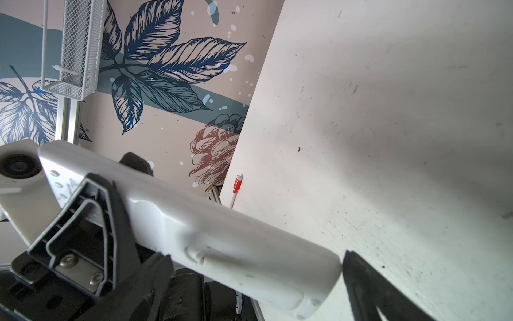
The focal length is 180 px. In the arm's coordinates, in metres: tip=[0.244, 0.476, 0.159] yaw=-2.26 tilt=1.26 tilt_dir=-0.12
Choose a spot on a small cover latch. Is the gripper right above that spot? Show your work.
Small cover latch: at (194, 252)
Where the gripper would land: (253, 260)
Gap right in the image ≈ -0.022 m
Gap up in the image ≈ 0.004 m
Image right, in the arm's axes = (cos(yaw), sin(yaw)) = (cos(-2.26), sin(-2.26)) = (-0.636, -0.772)
Image up, in the arm's axes = (-sin(yaw), cos(yaw)) = (0.772, -0.636)
Move = gap right * image right + gap up * image up = -0.022 * (-0.636, -0.772) + 0.004 * (0.772, -0.636) = (0.017, 0.014) m
Goal = tip + move = (0.244, 0.476) + (0.017, 0.014) = (0.261, 0.490) m
Distance to move = sqrt(0.017^2 + 0.014^2) = 0.022 m
Lined up (within 0.02 m)? 0.022 >= 0.02, so no
